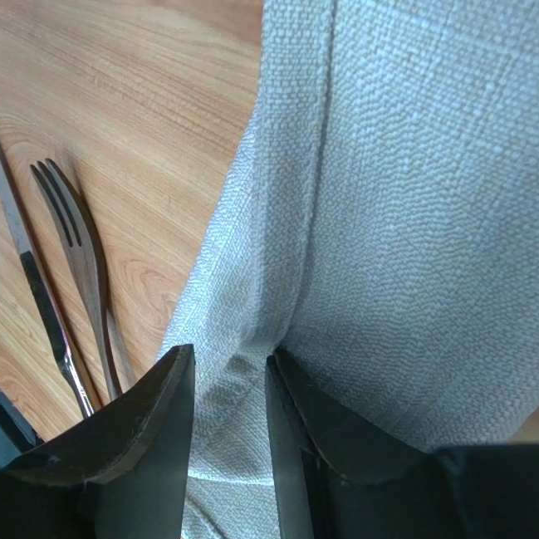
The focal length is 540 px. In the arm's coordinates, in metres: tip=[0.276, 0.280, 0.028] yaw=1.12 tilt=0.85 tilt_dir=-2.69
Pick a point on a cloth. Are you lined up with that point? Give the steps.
Cloth: pixel (501, 148)
Going straight down, the gripper lands at: (231, 358)
Error right in the image ≈ 0.058 m
Error up in the image ≈ 0.061 m
Image right, in the arm's axes = (cos(yaw), sin(yaw)) = (cos(1.12), sin(1.12)) = (0.436, 0.900)
Image up, in the arm's axes = (-sin(yaw), cos(yaw)) = (-0.900, 0.436)
Move = error right * image right + error up * image up = 0.058 * (0.436, 0.900) + 0.061 * (-0.900, 0.436) = (-0.030, 0.079) m
Goal = tip + move = (0.276, 0.280) + (-0.030, 0.079) = (0.246, 0.359) m
Distance to move = sqrt((-0.030)^2 + 0.079^2) = 0.085 m
Lined up (within 0.02 m)? 0.085 >= 0.02, so no
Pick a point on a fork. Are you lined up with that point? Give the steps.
Fork: pixel (84, 250)
Going straight down, the gripper lands at: (231, 358)
Error right in the image ≈ -0.088 m
Error up in the image ≈ 0.011 m
Image right, in the arm's axes = (cos(yaw), sin(yaw)) = (cos(1.12), sin(1.12)) = (0.436, 0.900)
Image up, in the arm's axes = (-sin(yaw), cos(yaw)) = (-0.900, 0.436)
Move = error right * image right + error up * image up = -0.088 * (0.436, 0.900) + 0.011 * (-0.900, 0.436) = (-0.048, -0.074) m
Goal = tip + move = (0.276, 0.280) + (-0.048, -0.074) = (0.228, 0.206) m
Distance to move = sqrt((-0.048)^2 + (-0.074)^2) = 0.088 m
Lined up (within 0.02 m)? 0.088 >= 0.02, so no
